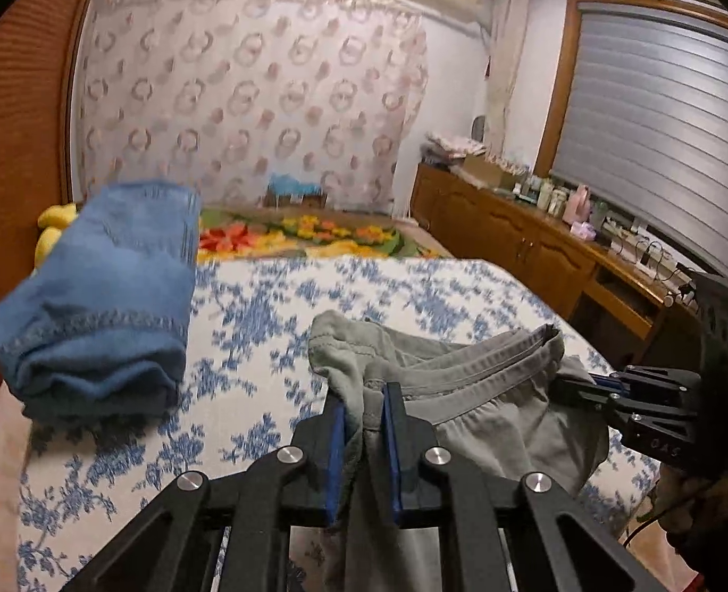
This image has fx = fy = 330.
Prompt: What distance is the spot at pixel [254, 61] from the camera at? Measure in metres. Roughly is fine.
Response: 1.5

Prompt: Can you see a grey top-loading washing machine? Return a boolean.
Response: false

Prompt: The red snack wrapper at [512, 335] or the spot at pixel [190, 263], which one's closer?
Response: red snack wrapper not found

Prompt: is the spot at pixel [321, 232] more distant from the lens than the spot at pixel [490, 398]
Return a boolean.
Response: true

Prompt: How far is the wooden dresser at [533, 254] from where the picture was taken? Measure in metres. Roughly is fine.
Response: 1.4

